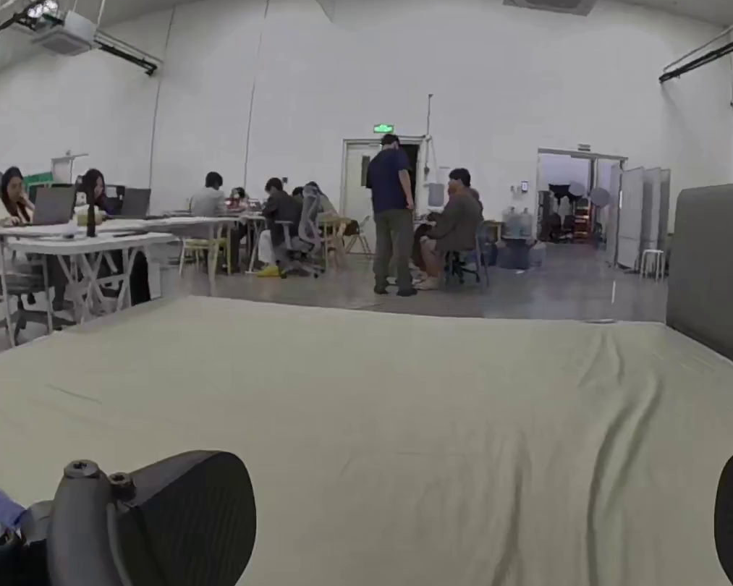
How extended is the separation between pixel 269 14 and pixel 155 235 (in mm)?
7469

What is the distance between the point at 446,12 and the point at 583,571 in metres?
8.077

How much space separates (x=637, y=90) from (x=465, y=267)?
4982 millimetres

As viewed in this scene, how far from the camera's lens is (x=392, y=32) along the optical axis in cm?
654.0

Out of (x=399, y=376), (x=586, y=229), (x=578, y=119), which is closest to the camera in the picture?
(x=399, y=376)

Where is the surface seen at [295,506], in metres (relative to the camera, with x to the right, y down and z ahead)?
(-0.107, 0.276, 0.502)

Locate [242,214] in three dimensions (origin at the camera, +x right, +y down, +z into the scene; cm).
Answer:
(-158.0, -92.9, 500.6)

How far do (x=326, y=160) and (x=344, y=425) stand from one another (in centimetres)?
705.9

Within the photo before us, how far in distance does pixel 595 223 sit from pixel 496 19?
4.484 metres

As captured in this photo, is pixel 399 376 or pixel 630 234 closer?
pixel 399 376

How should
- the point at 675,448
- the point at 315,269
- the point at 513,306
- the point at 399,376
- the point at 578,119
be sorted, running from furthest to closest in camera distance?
the point at 578,119 > the point at 315,269 > the point at 513,306 > the point at 399,376 > the point at 675,448

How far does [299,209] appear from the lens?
4.883 metres

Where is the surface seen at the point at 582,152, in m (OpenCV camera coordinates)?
(3.746, -2.519, 6.278)

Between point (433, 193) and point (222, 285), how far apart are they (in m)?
3.957

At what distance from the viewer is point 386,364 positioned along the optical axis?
3.296ft

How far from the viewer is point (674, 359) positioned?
0.874 meters

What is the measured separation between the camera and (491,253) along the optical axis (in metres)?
6.230

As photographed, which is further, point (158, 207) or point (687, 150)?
point (158, 207)

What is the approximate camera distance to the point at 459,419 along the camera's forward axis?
2.354ft

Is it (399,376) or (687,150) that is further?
(687,150)

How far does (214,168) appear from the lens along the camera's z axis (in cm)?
769.0

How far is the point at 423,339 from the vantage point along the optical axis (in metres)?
1.198

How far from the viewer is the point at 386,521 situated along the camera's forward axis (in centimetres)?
47.0
